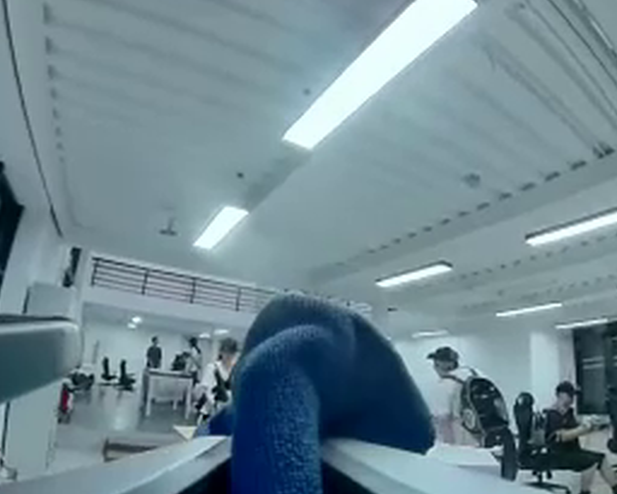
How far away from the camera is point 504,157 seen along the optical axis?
2.503 m

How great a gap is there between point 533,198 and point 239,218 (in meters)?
2.461

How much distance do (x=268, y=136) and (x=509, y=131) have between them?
163.2cm

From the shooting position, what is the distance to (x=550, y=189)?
269.1 centimetres

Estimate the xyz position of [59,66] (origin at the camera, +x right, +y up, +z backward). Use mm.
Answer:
(-1450, 1085, -1731)

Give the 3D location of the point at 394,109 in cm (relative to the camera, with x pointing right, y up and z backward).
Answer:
(52.9, 84.2, -213.1)

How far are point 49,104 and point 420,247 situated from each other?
3645mm

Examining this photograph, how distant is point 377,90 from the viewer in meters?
1.516

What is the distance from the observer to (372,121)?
2.254m

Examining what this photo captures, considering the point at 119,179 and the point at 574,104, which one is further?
the point at 119,179

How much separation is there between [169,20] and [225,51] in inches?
12.83

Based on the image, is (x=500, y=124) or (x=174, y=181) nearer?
(x=500, y=124)

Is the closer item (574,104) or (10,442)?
(574,104)

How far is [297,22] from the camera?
61.73 inches

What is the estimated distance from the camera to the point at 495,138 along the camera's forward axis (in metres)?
2.310

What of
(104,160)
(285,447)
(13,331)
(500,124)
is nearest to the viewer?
(285,447)

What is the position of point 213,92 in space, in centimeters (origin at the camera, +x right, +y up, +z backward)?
(-56.0, 92.9, -202.8)

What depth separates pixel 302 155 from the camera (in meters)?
2.438

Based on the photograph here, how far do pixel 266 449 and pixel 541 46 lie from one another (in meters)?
2.193

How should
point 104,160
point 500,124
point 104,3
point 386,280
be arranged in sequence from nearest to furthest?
point 104,3, point 500,124, point 104,160, point 386,280

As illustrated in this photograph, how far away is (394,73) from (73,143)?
8.001 feet

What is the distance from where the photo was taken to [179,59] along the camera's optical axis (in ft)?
5.810

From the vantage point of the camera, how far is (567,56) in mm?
1584
